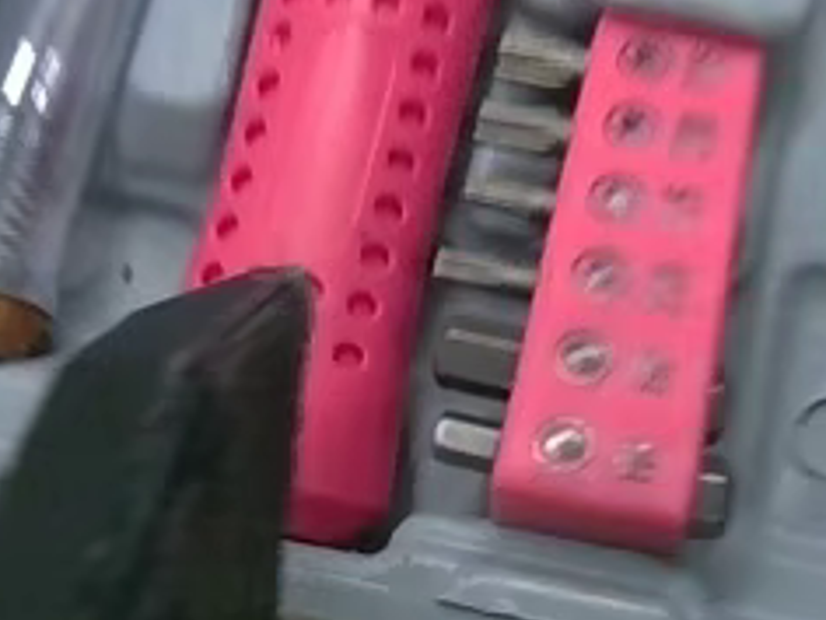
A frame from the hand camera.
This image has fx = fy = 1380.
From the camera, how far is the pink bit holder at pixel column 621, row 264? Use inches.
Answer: 4.8 in.
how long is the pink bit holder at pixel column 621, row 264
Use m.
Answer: 0.048 m.
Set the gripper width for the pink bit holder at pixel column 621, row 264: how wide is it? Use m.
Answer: 0.017 m.
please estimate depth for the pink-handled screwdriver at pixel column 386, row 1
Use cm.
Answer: 12.8 cm.
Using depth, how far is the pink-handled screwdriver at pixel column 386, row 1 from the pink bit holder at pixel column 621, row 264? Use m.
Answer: 0.033 m.
